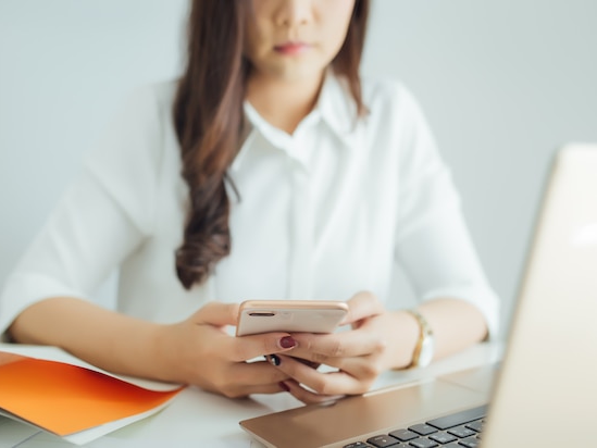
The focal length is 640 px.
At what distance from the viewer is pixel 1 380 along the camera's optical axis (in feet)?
1.99

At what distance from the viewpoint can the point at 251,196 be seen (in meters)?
1.11

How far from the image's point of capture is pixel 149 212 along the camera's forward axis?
1.09m

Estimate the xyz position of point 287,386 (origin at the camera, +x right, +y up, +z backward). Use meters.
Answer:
(-0.01, -0.17, -0.68)

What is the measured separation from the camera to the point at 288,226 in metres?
1.10

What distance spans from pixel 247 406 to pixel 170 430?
0.34ft

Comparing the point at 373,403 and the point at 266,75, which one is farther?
the point at 266,75

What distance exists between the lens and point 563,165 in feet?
1.04

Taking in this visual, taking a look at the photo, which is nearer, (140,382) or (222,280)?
(140,382)

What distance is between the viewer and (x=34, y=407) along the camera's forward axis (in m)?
0.55

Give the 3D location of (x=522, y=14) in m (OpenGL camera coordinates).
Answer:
(0.57, 0.54, -1.65)

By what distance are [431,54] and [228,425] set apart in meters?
1.34

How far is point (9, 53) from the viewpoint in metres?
1.55

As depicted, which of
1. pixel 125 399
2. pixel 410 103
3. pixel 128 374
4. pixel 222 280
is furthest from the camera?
pixel 410 103

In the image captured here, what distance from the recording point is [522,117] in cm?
167

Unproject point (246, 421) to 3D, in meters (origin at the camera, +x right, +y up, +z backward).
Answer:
(-0.05, -0.18, -0.58)

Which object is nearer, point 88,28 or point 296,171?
point 296,171

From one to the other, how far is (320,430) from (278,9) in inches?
26.0

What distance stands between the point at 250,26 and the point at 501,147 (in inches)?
36.6

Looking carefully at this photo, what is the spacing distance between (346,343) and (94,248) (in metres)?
0.54

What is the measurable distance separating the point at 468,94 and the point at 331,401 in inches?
49.0

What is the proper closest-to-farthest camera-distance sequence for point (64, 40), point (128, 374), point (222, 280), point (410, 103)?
point (128, 374) → point (222, 280) → point (410, 103) → point (64, 40)

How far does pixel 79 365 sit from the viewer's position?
0.63 metres
